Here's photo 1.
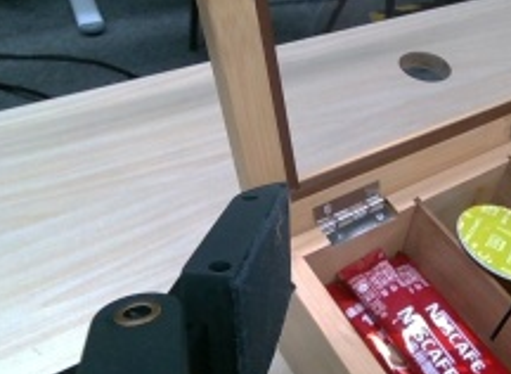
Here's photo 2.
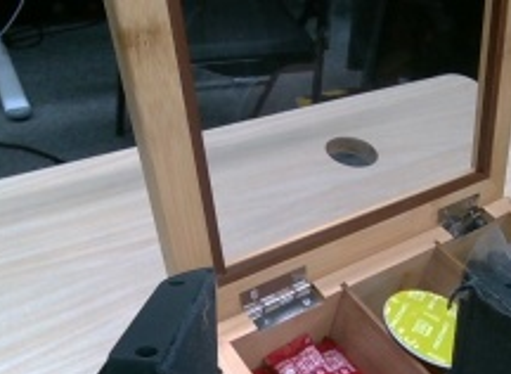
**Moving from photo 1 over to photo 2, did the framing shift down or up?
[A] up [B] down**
A

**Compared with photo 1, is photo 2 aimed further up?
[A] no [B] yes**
B

